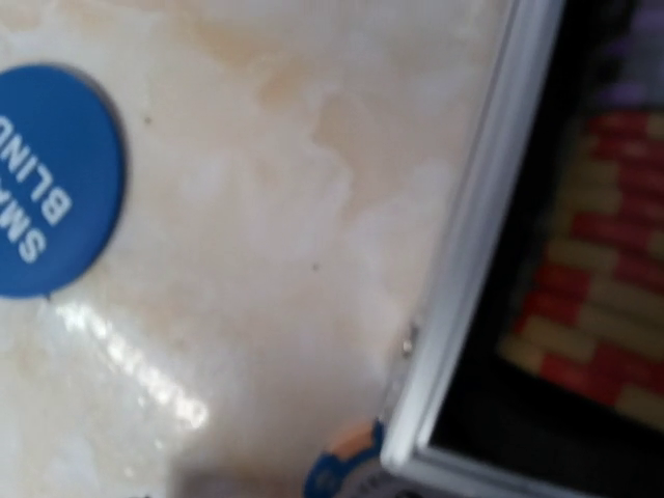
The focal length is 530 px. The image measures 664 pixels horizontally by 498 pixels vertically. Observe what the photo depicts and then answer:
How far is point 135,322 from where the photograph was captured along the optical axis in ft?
0.331

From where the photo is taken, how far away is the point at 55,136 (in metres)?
0.100

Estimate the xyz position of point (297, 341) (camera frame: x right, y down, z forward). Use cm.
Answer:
(-0.6, 1.7, 9.8)

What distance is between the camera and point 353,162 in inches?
3.81

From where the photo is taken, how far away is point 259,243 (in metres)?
0.099

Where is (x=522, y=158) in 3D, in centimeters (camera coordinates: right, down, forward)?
(2.4, -1.1, 6.3)

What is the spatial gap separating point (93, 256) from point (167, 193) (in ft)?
0.064

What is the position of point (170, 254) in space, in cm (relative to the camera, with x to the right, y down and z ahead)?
(-3.0, 0.1, 10.0)

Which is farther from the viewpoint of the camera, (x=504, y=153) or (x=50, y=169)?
(x=50, y=169)

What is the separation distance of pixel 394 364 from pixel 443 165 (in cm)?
3.8

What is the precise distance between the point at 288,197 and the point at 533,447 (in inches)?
2.36

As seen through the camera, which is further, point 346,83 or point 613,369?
point 346,83

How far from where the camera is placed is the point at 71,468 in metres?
0.103

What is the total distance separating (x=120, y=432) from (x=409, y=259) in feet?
0.223

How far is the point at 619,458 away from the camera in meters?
0.060

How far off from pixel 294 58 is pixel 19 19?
6.5cm

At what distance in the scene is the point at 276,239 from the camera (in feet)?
0.322

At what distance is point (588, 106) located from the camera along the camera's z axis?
0.062 m

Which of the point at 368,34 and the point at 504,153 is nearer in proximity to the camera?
the point at 504,153

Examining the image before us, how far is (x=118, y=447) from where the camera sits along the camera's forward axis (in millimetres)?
102

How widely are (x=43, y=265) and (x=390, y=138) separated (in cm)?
7.3
